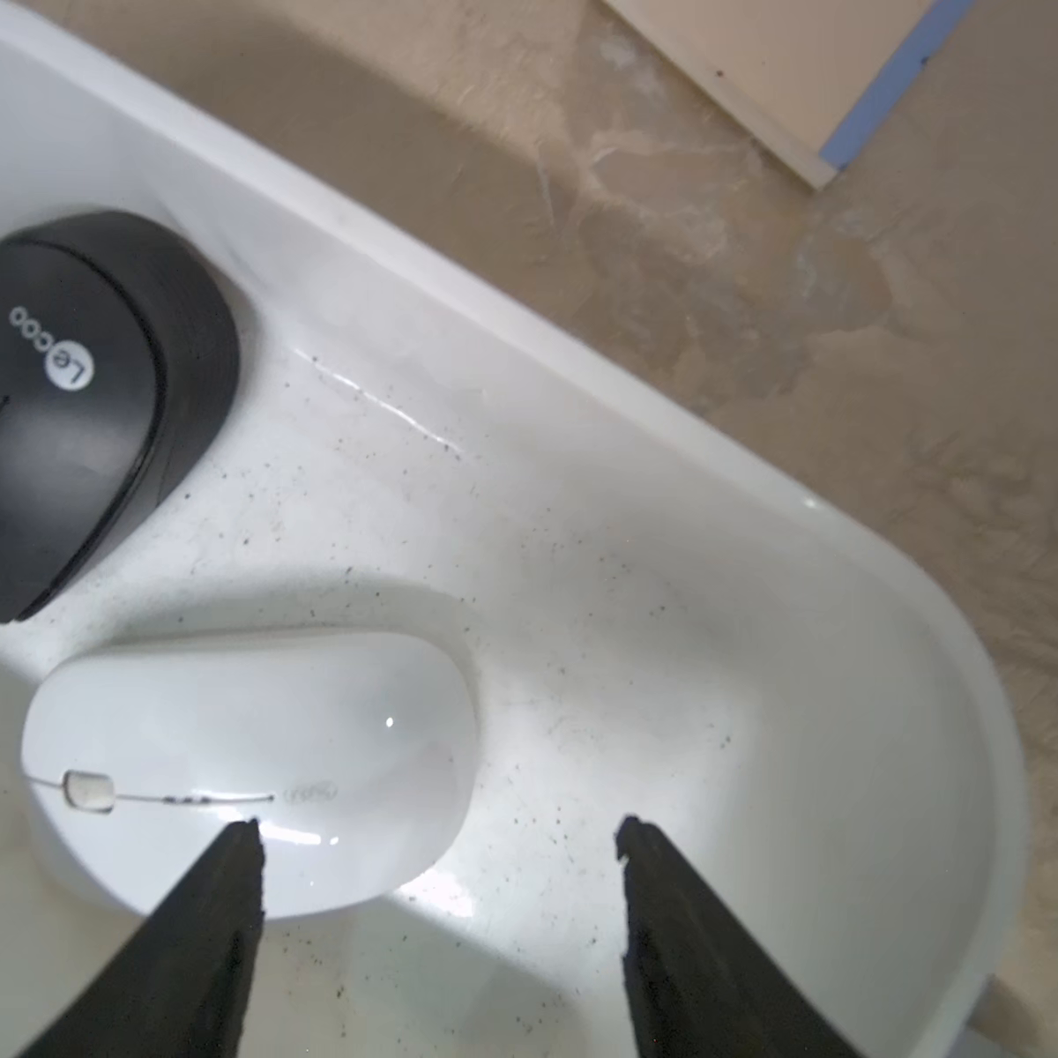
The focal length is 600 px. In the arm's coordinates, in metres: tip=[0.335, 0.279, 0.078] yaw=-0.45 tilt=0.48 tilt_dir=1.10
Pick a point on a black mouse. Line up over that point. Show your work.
Black mouse: at (60, 398)
Going straight down, the gripper lands at: (443, 756)
Gap right in the image ~ -0.084 m
Gap up in the image ~ 0.076 m
Image right, in the arm's axes = (cos(yaw), sin(yaw)) = (cos(-0.45), sin(-0.45)) = (0.900, -0.435)
Image up, in the arm's axes = (-sin(yaw), cos(yaw)) = (0.435, 0.900)
Move = gap right * image right + gap up * image up = -0.084 * (0.900, -0.435) + 0.076 * (0.435, 0.900) = (-0.043, 0.105) m
New position = tip + move = (0.335, 0.279) + (-0.043, 0.105) = (0.292, 0.384) m
Length of the move = sqrt((-0.043)**2 + 0.105**2) = 0.113 m
Already lined up (within 0.02 m)? 0.113 >= 0.02, so no
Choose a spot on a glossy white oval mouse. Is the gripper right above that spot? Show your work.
Glossy white oval mouse: at (313, 733)
Going straight down, the gripper lands at: (443, 756)
Gap right in the image ~ -0.029 m
Gap up in the image ~ 0.008 m
Image right, in the arm's axes = (cos(yaw), sin(yaw)) = (cos(-0.45), sin(-0.45)) = (0.900, -0.435)
Image up, in the arm's axes = (-sin(yaw), cos(yaw)) = (0.435, 0.900)
Move = gap right * image right + gap up * image up = -0.029 * (0.900, -0.435) + 0.008 * (0.435, 0.900) = (-0.023, 0.020) m
New position = tip + move = (0.335, 0.279) + (-0.023, 0.020) = (0.312, 0.299) m
Length of the move = sqrt((-0.023)**2 + 0.020**2) = 0.030 m
Lined up (within 0.02 m)? 0.030 >= 0.02, so no
